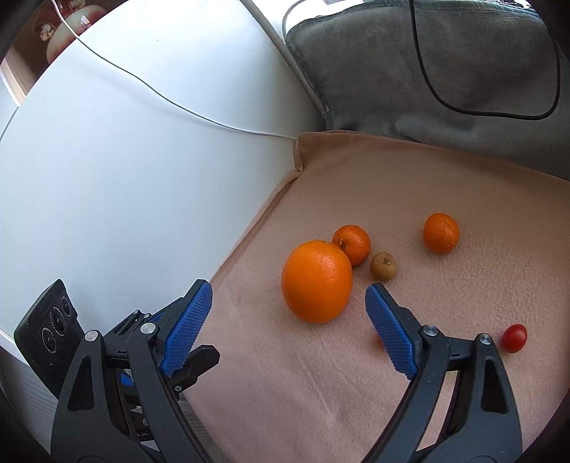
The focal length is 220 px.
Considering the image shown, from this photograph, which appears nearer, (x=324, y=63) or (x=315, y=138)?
(x=324, y=63)

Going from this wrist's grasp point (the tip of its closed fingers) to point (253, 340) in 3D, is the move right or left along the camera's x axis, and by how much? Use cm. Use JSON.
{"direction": "left", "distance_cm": 3.7}

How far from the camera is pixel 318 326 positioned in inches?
7.64

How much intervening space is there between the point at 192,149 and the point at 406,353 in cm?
26.9

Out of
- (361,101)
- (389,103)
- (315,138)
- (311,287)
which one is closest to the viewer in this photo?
(311,287)

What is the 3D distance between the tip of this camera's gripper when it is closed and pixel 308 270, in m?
0.047

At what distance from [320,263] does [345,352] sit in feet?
0.283

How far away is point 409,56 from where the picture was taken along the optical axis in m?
0.148

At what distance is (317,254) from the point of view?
17.6 cm

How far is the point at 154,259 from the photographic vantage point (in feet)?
0.778

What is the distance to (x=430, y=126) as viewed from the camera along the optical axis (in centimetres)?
20.4

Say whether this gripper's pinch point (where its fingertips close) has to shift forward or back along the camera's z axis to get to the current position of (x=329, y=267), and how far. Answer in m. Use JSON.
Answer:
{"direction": "forward", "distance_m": 0.042}

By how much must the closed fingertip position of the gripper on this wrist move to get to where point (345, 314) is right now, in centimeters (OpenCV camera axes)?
(5.4, 4.8, 6.0)

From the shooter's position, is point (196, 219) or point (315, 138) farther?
point (315, 138)

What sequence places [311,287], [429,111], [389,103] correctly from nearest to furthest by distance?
[311,287]
[429,111]
[389,103]

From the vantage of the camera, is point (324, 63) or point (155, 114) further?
point (324, 63)

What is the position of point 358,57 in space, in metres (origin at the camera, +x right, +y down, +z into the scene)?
(0.085, -0.200, 0.195)

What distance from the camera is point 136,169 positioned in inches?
7.68

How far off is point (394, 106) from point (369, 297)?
0.246 meters

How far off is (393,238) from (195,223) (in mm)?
233

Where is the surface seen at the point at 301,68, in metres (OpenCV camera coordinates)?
(0.021, -0.224, 0.258)

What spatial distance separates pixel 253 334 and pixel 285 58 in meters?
0.378

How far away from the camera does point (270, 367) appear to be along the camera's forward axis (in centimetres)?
18.8

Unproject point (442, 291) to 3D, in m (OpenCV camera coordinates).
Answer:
(0.136, 0.059, 0.150)

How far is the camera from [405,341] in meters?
0.063

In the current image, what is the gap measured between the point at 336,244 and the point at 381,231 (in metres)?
0.053

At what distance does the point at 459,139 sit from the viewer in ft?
0.583
